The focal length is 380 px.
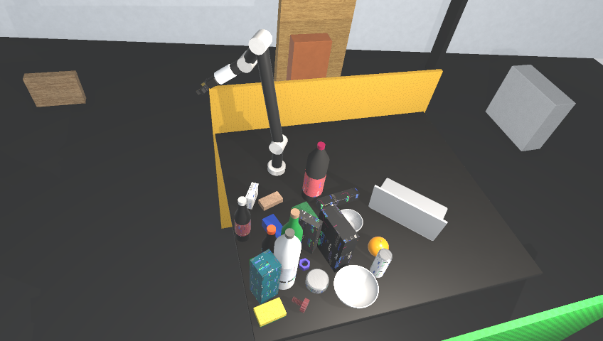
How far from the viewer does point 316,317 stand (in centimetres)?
132.7

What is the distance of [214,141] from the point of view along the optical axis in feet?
6.311

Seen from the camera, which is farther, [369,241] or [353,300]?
[369,241]

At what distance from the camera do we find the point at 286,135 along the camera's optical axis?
1935 millimetres

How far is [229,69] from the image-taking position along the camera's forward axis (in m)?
1.485

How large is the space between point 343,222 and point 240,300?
1.135m

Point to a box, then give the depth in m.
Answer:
(264, 276), 1.187 m

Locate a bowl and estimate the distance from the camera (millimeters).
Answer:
(355, 286), 1415 millimeters

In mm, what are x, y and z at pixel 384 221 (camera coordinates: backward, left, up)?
(-1636, -355, -218)

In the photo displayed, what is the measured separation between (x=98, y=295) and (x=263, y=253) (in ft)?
4.659

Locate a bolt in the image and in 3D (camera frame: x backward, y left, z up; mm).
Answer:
(301, 303), at (-1324, 1, -462)

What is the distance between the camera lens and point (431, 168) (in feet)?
6.186

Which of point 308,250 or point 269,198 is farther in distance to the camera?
point 269,198

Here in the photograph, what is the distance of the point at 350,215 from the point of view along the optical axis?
1611 millimetres

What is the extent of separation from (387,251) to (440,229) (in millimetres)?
260

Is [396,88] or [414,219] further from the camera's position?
[396,88]

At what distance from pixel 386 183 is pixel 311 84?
58.8 cm

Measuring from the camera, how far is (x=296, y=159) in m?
1.828

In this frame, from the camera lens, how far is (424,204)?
5.595 feet

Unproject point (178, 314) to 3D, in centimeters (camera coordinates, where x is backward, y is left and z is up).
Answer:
(-210.9, 68.2, -79.6)
